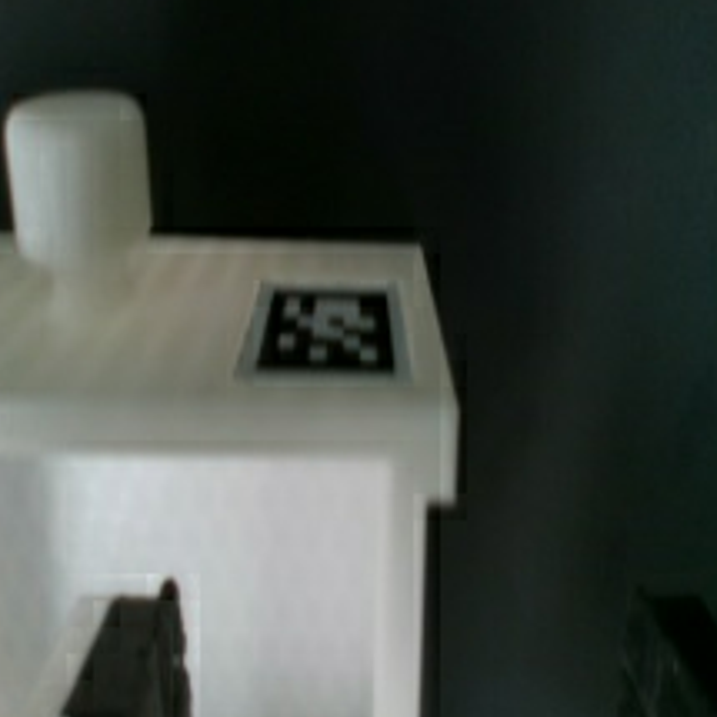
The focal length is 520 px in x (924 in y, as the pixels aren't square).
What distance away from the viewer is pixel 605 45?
103mm

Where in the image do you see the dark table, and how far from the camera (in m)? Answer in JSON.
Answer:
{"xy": [588, 288], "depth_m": 0.113}

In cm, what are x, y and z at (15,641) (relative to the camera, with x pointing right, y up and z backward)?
(-8.2, -3.8, -12.6)

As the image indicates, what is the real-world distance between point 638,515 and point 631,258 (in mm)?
36

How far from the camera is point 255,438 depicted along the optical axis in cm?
6.9

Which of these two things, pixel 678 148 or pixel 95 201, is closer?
pixel 95 201

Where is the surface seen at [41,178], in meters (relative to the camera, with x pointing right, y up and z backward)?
(-0.045, 0.015, -0.076)

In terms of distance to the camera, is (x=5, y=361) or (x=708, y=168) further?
(x=708, y=168)

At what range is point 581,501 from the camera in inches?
4.85

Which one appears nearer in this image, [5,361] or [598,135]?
[5,361]

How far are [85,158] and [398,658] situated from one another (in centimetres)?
6.1

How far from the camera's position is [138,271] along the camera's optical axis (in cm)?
9.8

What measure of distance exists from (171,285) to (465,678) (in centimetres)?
8.9

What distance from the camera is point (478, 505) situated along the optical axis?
0.123 m

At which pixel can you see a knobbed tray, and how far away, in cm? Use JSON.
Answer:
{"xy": [221, 488], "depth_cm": 11.8}

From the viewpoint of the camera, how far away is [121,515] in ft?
0.393

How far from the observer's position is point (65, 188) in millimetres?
77

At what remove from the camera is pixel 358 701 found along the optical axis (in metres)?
0.130

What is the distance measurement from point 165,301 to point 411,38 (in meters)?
0.054
